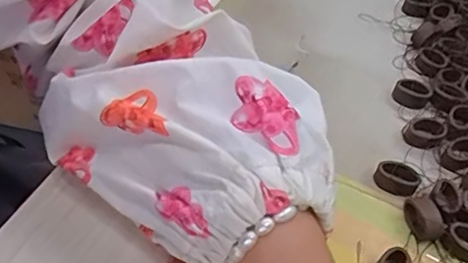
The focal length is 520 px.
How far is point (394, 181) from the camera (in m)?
0.259
